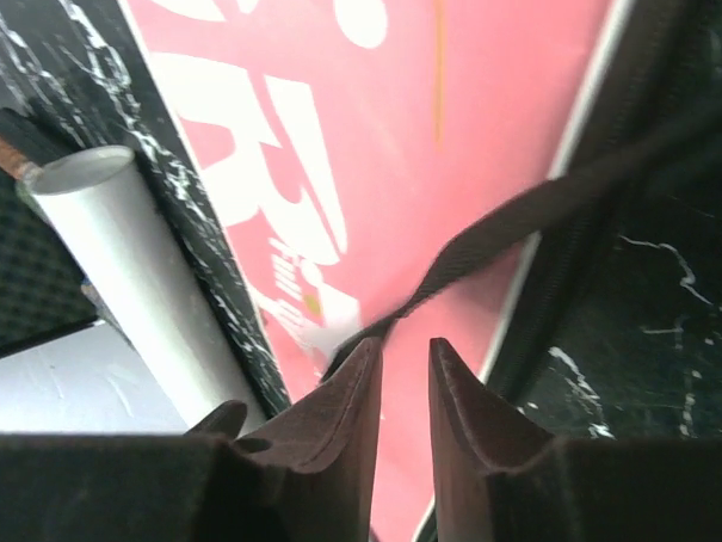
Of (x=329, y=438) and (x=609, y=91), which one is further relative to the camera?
(x=609, y=91)

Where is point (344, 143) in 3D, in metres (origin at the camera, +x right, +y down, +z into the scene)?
(-0.005, -0.040, 0.166)

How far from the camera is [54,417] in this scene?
30.14 inches

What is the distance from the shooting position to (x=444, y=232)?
0.154m

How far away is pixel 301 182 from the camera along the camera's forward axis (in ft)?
0.648

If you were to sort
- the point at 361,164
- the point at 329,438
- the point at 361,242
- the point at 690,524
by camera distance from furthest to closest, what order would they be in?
the point at 361,242, the point at 361,164, the point at 329,438, the point at 690,524

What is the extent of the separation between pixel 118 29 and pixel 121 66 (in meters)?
0.030

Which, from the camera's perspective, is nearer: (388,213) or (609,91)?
(609,91)

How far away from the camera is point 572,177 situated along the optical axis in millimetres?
107

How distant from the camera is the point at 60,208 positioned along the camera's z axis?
0.339 meters

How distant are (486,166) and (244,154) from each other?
0.120m

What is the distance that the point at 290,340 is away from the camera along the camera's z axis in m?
0.296

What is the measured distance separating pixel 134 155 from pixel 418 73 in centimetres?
29.0

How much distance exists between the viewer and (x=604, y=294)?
137 millimetres

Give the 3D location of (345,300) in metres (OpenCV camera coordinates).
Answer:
(-0.006, 0.013, 0.222)

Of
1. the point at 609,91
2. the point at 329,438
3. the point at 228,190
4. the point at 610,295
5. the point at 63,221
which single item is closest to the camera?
the point at 329,438

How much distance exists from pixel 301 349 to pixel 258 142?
12.6 centimetres

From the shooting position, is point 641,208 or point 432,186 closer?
point 641,208

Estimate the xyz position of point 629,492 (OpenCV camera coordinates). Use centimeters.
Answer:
(1.6, 1.4, 3.0)

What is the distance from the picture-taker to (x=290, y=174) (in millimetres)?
200

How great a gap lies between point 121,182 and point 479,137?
289 millimetres

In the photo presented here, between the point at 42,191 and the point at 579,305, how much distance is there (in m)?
0.331

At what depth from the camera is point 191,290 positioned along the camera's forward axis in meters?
0.421
